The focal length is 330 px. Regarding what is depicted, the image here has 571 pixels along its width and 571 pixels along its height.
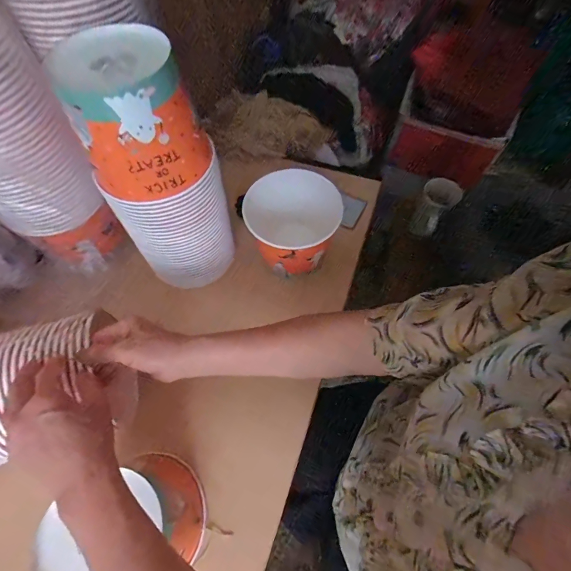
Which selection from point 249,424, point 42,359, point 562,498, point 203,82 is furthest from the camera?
point 203,82

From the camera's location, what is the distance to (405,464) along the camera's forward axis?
32.4cm

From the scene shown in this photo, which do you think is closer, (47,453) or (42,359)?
(47,453)

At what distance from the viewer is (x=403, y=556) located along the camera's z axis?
0.918 ft

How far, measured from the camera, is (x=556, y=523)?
0.201 m

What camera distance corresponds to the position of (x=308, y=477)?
1.739 feet

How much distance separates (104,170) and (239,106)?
429mm

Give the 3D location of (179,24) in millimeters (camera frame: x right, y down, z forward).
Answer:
(-198, -490, 627)

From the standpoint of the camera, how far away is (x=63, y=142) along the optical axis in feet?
1.443

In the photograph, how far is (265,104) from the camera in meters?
0.722

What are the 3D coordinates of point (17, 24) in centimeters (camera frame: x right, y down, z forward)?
(-29.7, -29.0, 37.1)

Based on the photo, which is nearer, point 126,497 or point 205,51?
point 126,497

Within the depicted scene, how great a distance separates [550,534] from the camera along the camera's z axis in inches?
7.90

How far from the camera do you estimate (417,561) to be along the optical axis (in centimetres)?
26.9

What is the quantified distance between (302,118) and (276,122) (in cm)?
5.8

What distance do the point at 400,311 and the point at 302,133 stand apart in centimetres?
54.2

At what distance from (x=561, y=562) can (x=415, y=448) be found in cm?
13.3

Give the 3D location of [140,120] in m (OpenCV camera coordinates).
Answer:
(-0.149, -0.170, 0.344)

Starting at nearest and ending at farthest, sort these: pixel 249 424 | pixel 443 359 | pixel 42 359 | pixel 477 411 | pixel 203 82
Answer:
pixel 477 411, pixel 443 359, pixel 42 359, pixel 249 424, pixel 203 82

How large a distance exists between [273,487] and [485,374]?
0.376 meters

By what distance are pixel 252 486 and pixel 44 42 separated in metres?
0.638

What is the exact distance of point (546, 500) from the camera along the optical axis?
0.209m
